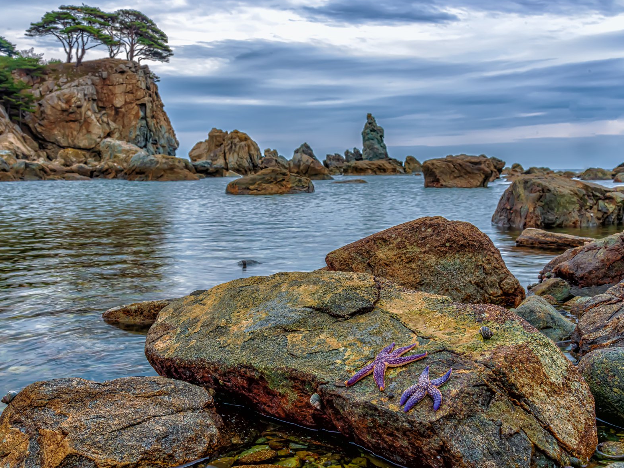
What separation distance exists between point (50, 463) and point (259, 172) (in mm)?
36609

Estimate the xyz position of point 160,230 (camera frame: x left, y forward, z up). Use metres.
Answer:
(5.07, 17.40, 0.11)

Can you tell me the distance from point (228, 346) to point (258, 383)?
496 mm

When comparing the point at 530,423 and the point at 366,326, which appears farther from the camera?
the point at 366,326

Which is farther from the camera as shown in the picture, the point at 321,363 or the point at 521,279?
the point at 521,279

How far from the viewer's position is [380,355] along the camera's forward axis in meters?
3.74

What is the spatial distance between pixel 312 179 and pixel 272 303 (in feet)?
205

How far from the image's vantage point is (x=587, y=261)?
8522 millimetres

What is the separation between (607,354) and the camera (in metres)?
4.11

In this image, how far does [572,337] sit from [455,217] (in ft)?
56.8

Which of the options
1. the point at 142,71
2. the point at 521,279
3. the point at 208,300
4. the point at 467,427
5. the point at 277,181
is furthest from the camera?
the point at 142,71

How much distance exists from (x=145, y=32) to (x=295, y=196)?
56.4 metres

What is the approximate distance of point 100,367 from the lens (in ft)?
17.4

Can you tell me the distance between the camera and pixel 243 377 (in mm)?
4188

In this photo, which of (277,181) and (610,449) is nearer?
(610,449)

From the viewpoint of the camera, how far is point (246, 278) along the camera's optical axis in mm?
5661

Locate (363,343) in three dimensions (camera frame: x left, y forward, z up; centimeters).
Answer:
(-40, 409, -85)

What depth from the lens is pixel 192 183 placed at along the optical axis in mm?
54341

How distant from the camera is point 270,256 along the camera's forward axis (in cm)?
1236

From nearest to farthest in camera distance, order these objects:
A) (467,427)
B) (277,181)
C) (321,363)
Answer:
(467,427)
(321,363)
(277,181)

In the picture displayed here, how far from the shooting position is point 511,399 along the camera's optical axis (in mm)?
3386

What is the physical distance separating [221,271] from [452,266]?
5.13 meters

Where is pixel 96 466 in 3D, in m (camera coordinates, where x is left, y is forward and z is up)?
(1.37, 3.28, -1.48)
